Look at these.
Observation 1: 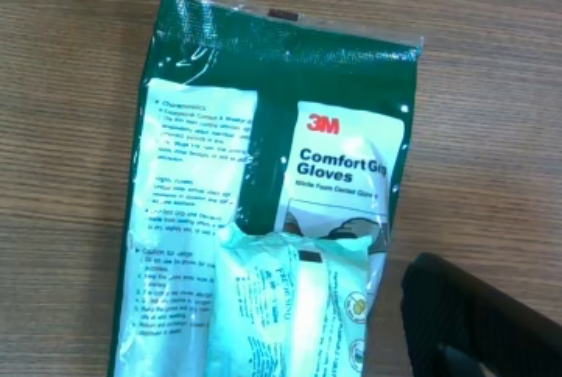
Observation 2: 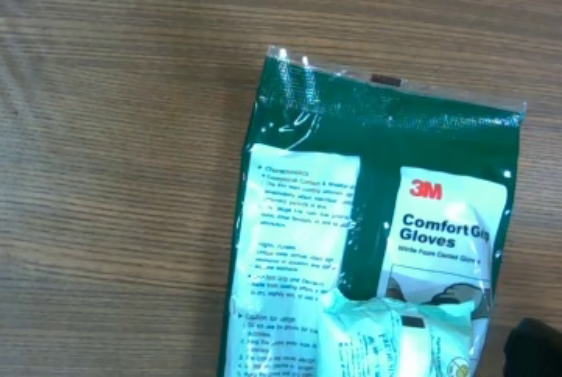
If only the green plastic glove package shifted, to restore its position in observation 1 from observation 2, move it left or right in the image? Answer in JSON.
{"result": "left"}
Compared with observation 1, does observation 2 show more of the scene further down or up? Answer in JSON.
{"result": "up"}
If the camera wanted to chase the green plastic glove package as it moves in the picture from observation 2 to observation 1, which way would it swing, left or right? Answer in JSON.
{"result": "left"}
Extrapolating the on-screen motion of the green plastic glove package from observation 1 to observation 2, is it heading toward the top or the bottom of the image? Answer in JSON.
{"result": "the bottom"}
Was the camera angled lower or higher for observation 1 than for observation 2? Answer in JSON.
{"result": "lower"}
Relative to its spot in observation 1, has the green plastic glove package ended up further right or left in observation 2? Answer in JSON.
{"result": "right"}
